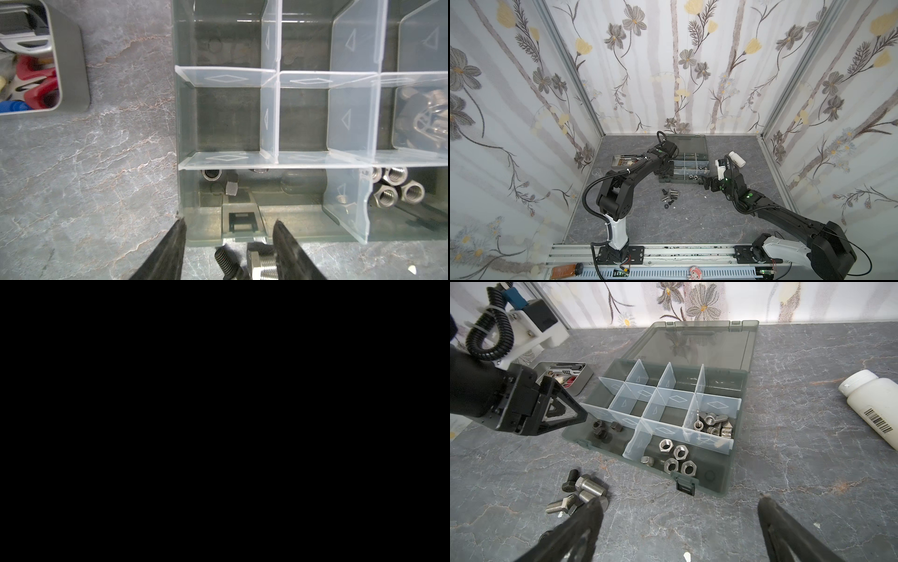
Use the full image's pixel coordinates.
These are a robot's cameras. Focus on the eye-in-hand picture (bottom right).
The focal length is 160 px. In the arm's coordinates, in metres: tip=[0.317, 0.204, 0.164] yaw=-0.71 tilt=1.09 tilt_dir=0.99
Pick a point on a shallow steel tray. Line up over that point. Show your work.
Shallow steel tray: at (581, 379)
Going straight down, the gripper lands at: (703, 525)
Error right in the image: about -0.294 m
Error up in the image: about 0.304 m
Image right, in the arm's axes = (cos(yaw), sin(yaw)) = (cos(-0.71), sin(-0.71)) = (0.758, -0.652)
Image up, in the arm's axes = (-sin(yaw), cos(yaw)) = (0.652, 0.758)
Move = error right * image right + error up * image up = -0.294 * (0.758, -0.652) + 0.304 * (0.652, 0.758) = (-0.025, 0.422) m
Target = tip + move = (0.317, 0.204) + (-0.025, 0.422) = (0.292, 0.626) m
Length of the move = sqrt((-0.025)^2 + 0.422^2) = 0.423 m
Lined up before moving (within 0.02 m)? 0.423 >= 0.02, so no
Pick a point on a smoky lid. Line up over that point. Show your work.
Smoky lid: at (704, 345)
Going straight down, the gripper lands at: (703, 525)
Error right in the image: about 0.033 m
Error up in the image: about 0.363 m
Image right, in the arm's axes = (cos(yaw), sin(yaw)) = (cos(-0.71), sin(-0.71)) = (0.758, -0.652)
Image up, in the arm's axes = (-sin(yaw), cos(yaw)) = (0.652, 0.758)
Move = error right * image right + error up * image up = 0.033 * (0.758, -0.652) + 0.363 * (0.652, 0.758) = (0.262, 0.254) m
Target = tip + move = (0.317, 0.204) + (0.262, 0.254) = (0.579, 0.458) m
Length of the move = sqrt(0.262^2 + 0.254^2) = 0.365 m
Lined up before moving (within 0.02 m)? 0.365 >= 0.02, so no
